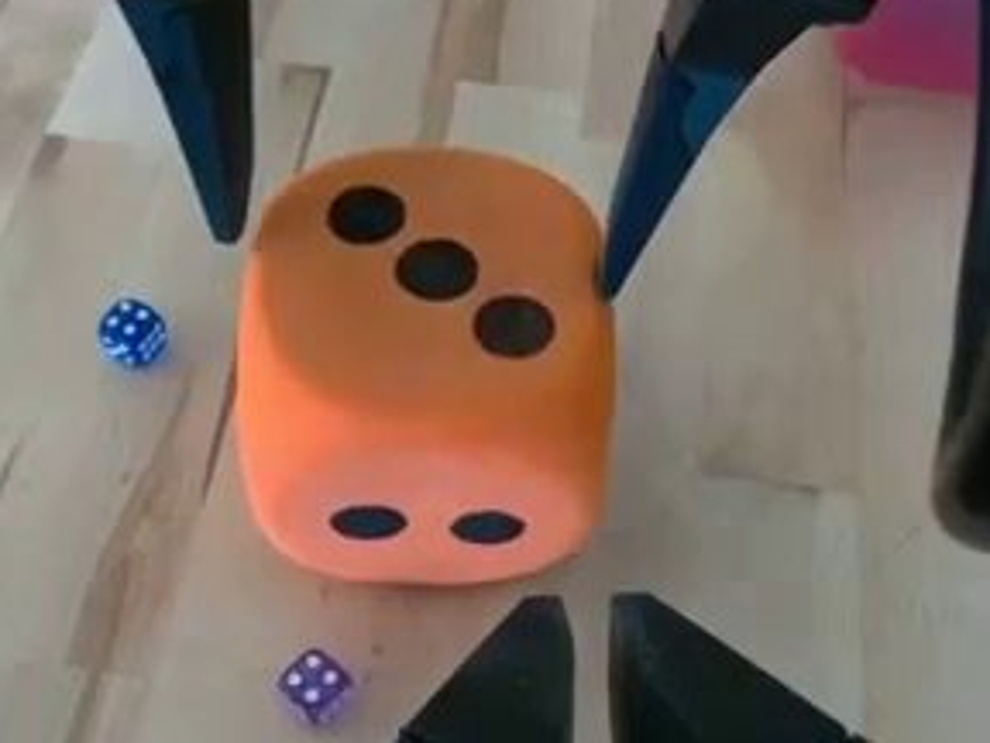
Is the orange die's width bigger than 4 cm?
Answer:
yes
